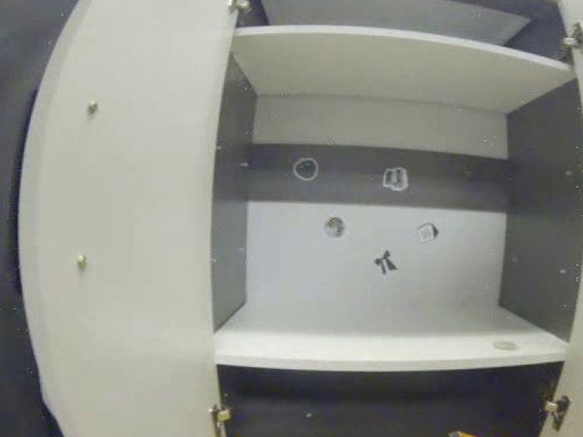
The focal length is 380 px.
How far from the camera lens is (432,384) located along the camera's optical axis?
620mm

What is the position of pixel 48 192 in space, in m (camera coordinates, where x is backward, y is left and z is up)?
(-0.162, 0.127, 0.020)

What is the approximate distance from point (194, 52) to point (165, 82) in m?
0.077

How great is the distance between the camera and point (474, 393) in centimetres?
58.3

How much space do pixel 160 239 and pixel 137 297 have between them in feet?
0.205

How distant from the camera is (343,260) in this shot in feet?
2.199

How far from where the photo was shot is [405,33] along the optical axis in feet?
1.355

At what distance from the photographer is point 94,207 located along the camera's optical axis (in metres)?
0.204

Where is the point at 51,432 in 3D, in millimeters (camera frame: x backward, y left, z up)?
(-703, 720, -641)

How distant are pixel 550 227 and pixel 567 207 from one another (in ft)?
0.194

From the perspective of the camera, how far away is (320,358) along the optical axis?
0.401 m

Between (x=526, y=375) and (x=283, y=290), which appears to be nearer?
(x=526, y=375)

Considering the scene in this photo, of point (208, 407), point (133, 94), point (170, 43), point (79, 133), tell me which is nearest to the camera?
point (79, 133)

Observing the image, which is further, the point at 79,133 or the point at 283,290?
the point at 283,290

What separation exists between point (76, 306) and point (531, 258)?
2.085 feet

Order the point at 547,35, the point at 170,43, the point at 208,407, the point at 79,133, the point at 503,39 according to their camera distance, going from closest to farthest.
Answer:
the point at 79,133 → the point at 170,43 → the point at 208,407 → the point at 547,35 → the point at 503,39

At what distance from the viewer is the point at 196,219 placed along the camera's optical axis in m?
0.371

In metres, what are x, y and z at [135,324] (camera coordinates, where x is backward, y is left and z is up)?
(-0.243, 0.117, -0.084)

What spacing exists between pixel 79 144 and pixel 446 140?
2.068ft

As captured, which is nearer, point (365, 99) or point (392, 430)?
point (392, 430)

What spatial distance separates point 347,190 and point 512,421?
571mm

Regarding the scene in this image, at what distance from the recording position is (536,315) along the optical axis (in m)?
0.483

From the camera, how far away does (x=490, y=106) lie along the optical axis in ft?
1.999
